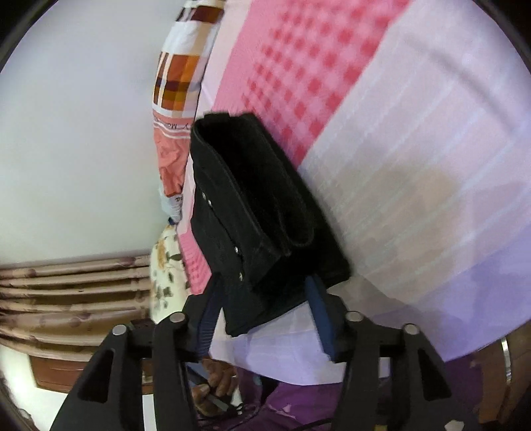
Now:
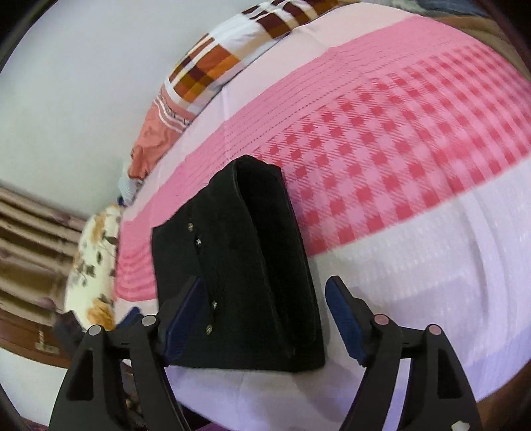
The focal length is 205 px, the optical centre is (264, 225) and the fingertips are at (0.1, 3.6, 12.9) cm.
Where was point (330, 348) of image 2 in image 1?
[349, 250]
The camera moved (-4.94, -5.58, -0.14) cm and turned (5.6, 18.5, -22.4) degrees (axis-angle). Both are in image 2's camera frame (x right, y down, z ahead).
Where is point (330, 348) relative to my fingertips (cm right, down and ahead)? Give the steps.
Same point in image 1: (349, 250)
Lens distortion: too large to triangulate
Depth ≈ 13.3 cm
Right of the camera ≈ 5.1 cm
Down from the camera ≈ 9.7 cm
Offset = (right, down, depth) − fingertips = (5.1, 9.7, 13.3) − (0.1, 3.6, 12.9) = (5.0, 6.1, 0.4) cm
Is that point where the fingertips would close? no
